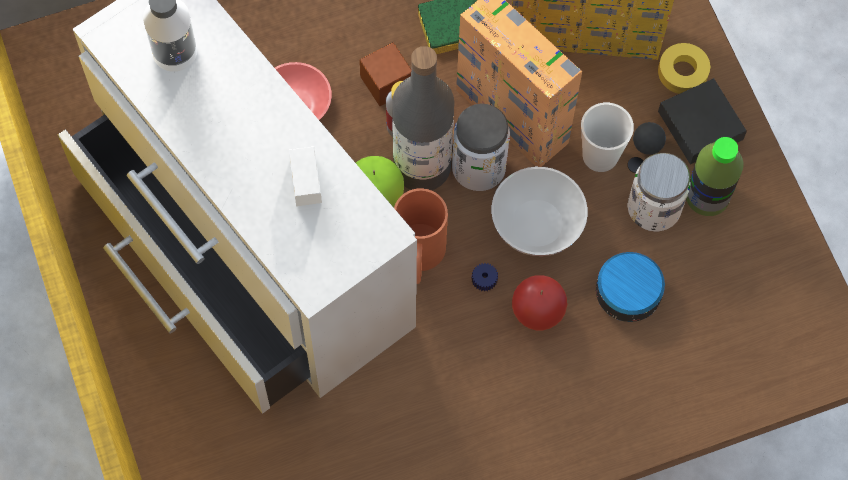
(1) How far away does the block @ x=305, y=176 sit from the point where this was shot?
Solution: 2.03 meters
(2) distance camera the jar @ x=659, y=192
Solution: 2.26 meters
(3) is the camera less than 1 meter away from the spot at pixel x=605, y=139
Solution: No
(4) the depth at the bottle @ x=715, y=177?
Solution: 2.26 meters
